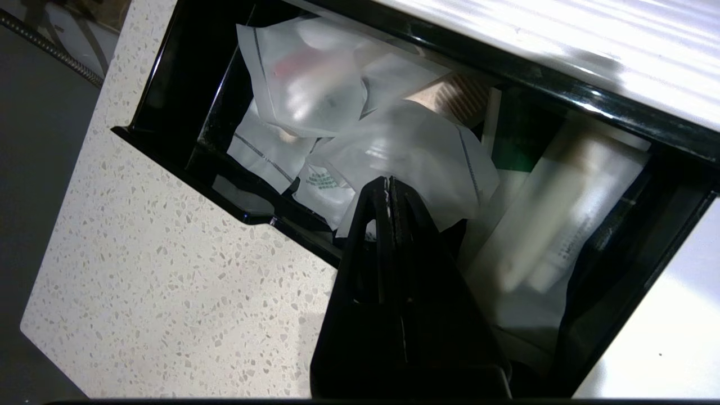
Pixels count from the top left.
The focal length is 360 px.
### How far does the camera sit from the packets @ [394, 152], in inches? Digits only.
5.2

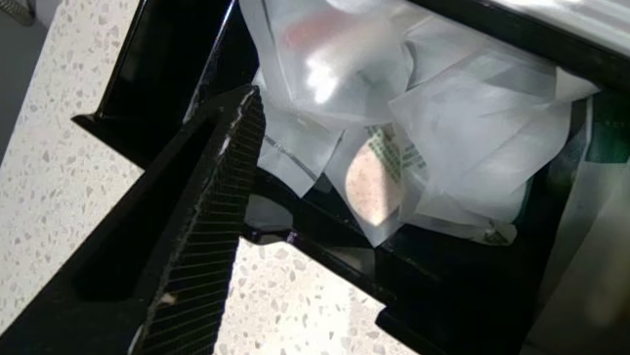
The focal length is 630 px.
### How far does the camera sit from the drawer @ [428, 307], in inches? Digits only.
7.4

